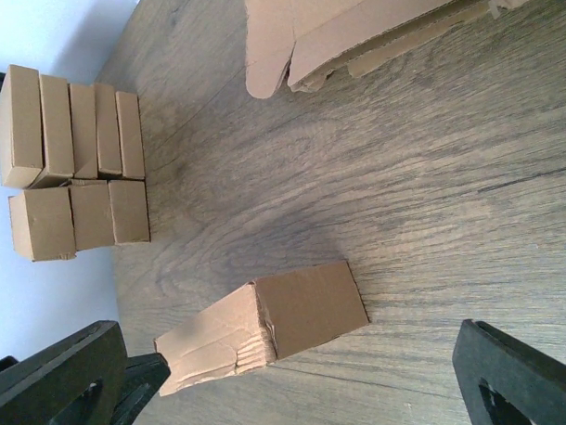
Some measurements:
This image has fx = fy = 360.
Question: What's the z-distance of the spot at x=516, y=32 from the camera?
A: 9cm B: 19cm C: 13cm D: 28cm
Answer: B: 19cm

Question: Camera-to-spot at x=112, y=9 range?
A: 59cm B: 100cm C: 34cm D: 170cm
Answer: A: 59cm

Question: what is distance of the spot at x=33, y=364 to the camera
A: 13cm B: 7cm
Answer: B: 7cm

Question: Report the depth value at the spot at x=96, y=33.
A: 32cm B: 16cm C: 63cm
Answer: C: 63cm

Question: Compared with the spot at x=140, y=113, is the spot at x=357, y=227 closer to the camera?
A: No B: Yes
Answer: B: Yes

Question: Say the depth of the spot at x=314, y=40.
A: 16cm B: 27cm C: 44cm
Answer: B: 27cm

